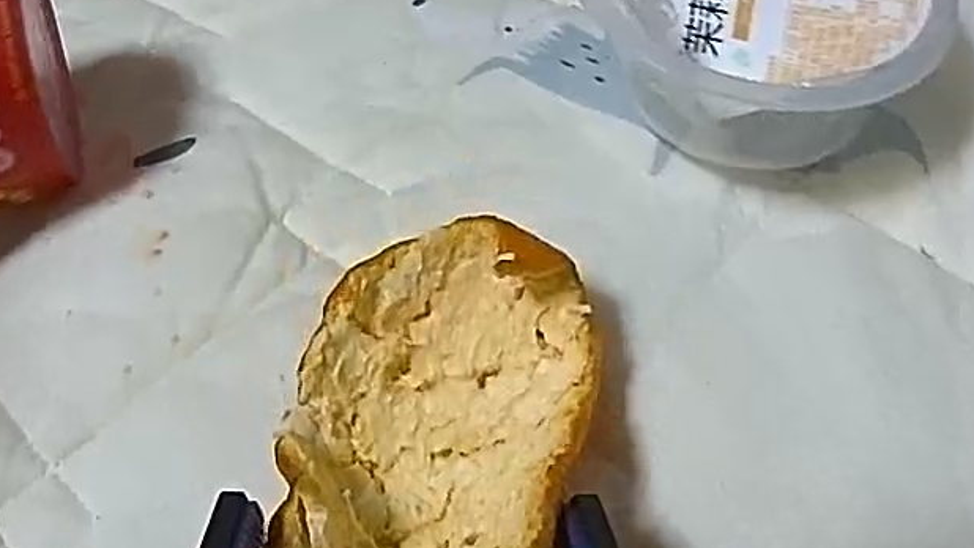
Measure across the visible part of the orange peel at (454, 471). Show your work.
Real span: about 3.9 cm
Opposite edges: (280, 423), (565, 502)
Apparent span = sqrt((565 - 280)^2 + (502 - 423)^2) = 296 px
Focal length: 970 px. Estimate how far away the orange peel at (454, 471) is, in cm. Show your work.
Depth = focal length * real span / apparent span = 970 * 3.9 / 296 = 12.8 cm
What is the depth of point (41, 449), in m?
0.169
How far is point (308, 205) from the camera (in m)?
0.190
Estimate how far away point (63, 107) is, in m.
0.200
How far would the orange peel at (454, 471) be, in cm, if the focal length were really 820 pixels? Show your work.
Depth = focal length * real span / apparent span = 820 * 3.9 / 296 = 10.8 cm
